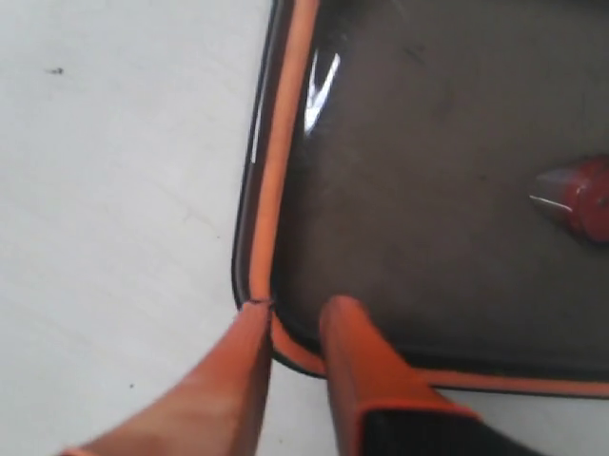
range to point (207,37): 0.135 m.
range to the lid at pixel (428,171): 0.163 m.
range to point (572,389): 0.190 m.
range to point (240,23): 0.136 m.
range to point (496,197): 0.170 m.
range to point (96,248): 0.144 m.
